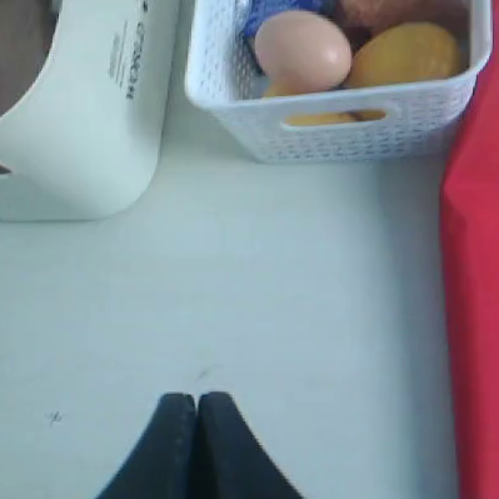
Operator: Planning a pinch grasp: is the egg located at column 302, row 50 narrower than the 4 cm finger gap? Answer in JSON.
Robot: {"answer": false}
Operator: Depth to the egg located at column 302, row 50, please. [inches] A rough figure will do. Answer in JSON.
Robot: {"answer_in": 13}
